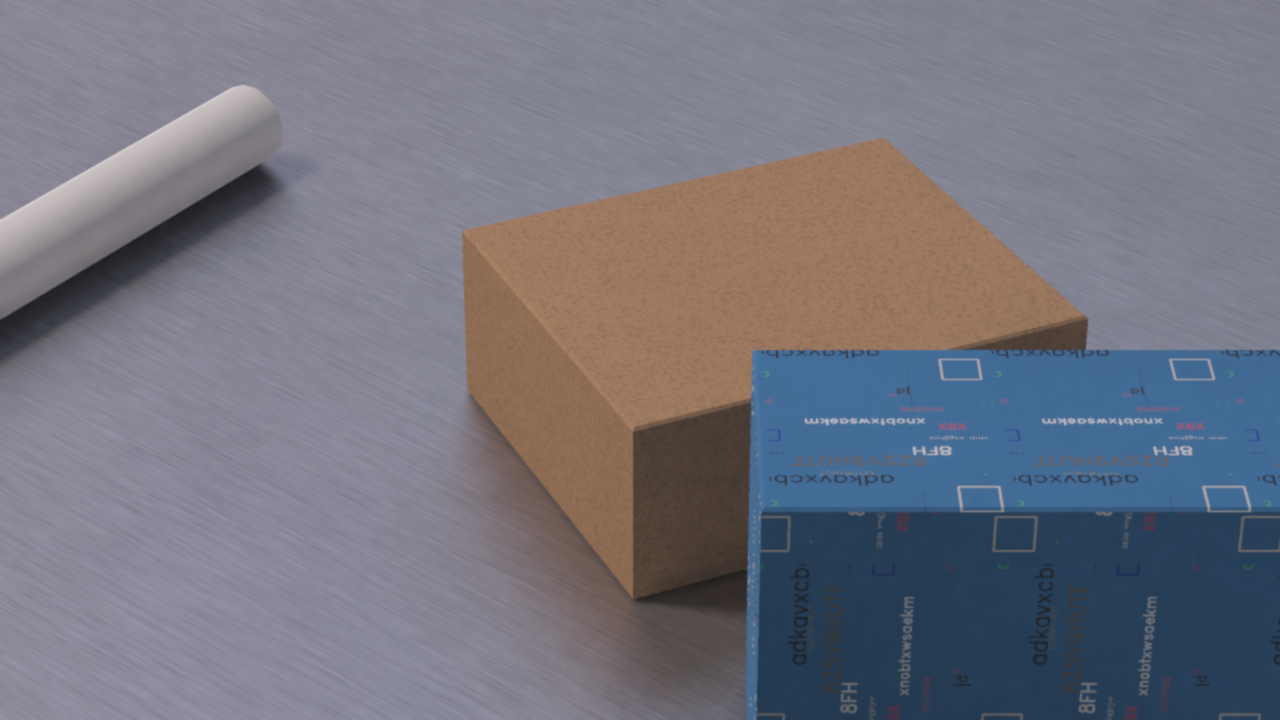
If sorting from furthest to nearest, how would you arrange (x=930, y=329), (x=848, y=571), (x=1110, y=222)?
(x=1110, y=222), (x=930, y=329), (x=848, y=571)

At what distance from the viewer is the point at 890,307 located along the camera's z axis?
0.88m

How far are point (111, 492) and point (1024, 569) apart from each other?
0.28 metres

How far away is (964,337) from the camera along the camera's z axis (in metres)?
0.87

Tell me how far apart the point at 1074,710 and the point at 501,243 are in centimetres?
23.8

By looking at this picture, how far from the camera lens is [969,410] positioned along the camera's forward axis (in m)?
0.75

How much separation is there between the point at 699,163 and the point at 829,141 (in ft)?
0.15

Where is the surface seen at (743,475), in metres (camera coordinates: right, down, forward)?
(0.026, 0.029, 0.852)

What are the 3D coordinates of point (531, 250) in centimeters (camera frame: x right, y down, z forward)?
(-2.9, -3.0, 90.7)

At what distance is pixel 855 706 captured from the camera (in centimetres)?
74.8

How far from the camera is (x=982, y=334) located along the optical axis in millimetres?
869

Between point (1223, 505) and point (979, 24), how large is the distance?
1.481 ft

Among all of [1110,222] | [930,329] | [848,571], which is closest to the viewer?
[848,571]

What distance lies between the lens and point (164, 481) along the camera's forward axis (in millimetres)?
905

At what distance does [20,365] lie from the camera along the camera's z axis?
0.96m

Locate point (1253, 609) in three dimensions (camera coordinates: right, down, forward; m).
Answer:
(0.135, 0.055, 0.734)

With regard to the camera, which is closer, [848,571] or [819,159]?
[848,571]

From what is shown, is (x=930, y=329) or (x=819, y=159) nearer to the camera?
(x=930, y=329)

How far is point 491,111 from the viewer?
109.2cm

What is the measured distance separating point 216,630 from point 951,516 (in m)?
0.22

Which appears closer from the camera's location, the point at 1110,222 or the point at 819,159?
the point at 819,159

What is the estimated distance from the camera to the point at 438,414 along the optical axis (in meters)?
0.93

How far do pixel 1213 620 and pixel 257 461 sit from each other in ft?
0.96
